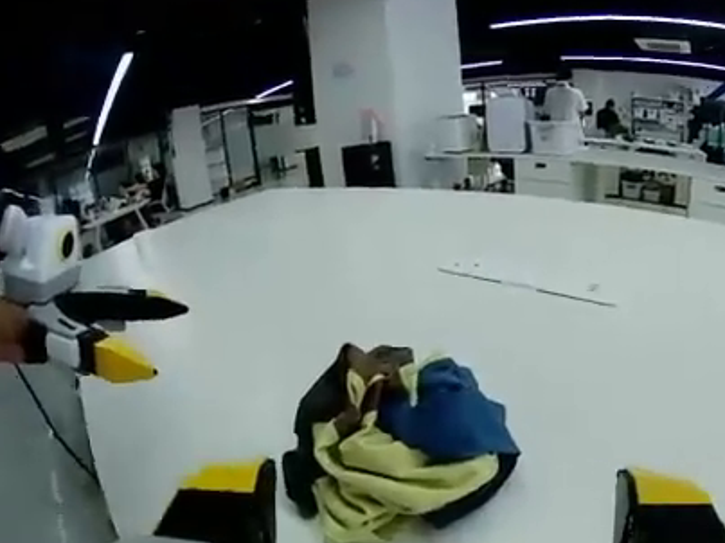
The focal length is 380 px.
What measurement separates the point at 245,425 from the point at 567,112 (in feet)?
14.448

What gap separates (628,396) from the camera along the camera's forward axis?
0.269 meters

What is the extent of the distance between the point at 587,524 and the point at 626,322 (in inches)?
11.44

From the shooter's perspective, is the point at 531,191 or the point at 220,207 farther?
the point at 531,191

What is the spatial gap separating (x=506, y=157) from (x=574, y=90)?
7.423 ft

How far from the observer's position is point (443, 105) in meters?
3.034

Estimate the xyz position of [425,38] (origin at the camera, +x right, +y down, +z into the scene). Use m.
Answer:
(0.433, -1.985, 2.758)

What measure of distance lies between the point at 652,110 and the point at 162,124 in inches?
328.65

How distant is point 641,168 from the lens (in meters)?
1.757

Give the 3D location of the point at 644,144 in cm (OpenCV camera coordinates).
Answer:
(345.0, -170.2, 362.3)

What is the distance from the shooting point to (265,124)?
6.609 metres

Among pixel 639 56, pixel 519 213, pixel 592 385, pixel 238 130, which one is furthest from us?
pixel 238 130

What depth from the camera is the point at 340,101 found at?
9.952 feet

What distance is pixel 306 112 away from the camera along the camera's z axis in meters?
3.403

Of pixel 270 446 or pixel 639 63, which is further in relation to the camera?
pixel 639 63

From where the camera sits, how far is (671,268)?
0.481 m

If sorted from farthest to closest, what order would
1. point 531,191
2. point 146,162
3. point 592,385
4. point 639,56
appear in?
point 146,162, point 639,56, point 531,191, point 592,385

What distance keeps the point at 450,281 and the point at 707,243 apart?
23.49 inches

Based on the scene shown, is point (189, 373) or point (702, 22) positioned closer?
point (189, 373)

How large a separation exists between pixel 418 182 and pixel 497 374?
277.9cm

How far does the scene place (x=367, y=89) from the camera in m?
2.814

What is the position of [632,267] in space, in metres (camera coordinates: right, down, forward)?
(0.443, -0.013, 0.515)

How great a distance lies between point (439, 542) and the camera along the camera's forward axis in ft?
0.641
